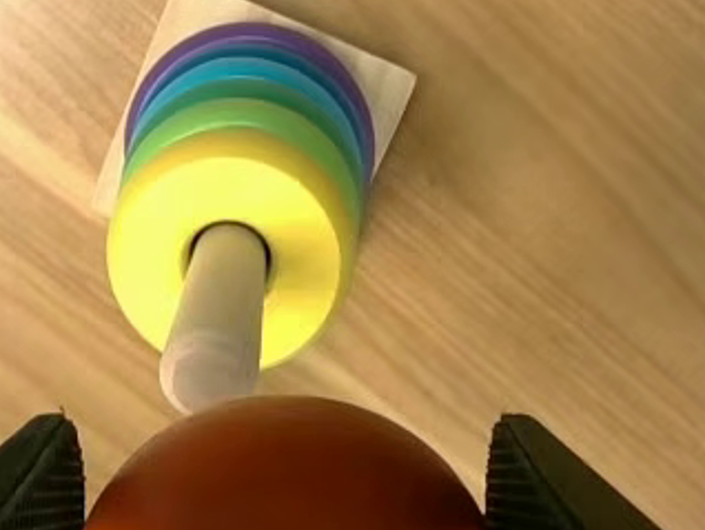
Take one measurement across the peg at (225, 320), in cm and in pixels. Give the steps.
Actual size: about 1.3 cm
Opposite edges: (175, 316), (259, 323)
Apparent size = sqrt((259 - 175)^2 + (323 - 316)^2) = 84 px
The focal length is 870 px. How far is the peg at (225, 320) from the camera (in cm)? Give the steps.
Distance from the camera = focal length * actual size / apparent size = 870 * 1.3 / 84 = 13.5 cm
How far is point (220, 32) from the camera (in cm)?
26.1
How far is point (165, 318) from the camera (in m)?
0.17
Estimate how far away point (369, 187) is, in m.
0.28
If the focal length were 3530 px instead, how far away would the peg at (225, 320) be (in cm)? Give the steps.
Distance from the camera = focal length * actual size / apparent size = 3530 * 1.3 / 84 = 54.6 cm
